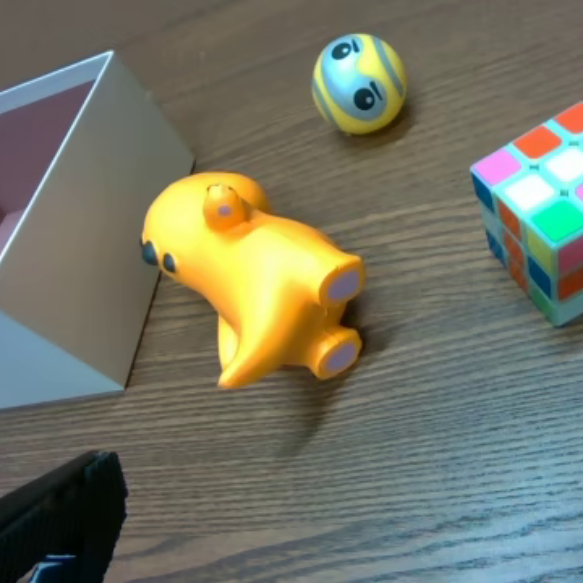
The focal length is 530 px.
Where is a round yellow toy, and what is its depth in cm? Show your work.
Pixel: (360, 88)
Opposite edges: (359, 34), (359, 133)
Size in pixels = 133 − 34 = 99 px
Actual size ≈ 5.5 cm
Distance from the camera = focal length × actual size / size in pixels = 530 × 5.5 / 99 = 29.4 cm
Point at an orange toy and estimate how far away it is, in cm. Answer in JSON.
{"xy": [266, 268], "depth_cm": 21.5}
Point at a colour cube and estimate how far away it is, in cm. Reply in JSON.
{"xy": [580, 185], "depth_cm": 18.9}
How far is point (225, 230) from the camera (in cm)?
22.9
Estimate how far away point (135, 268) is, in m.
0.304
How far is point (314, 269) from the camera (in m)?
0.210
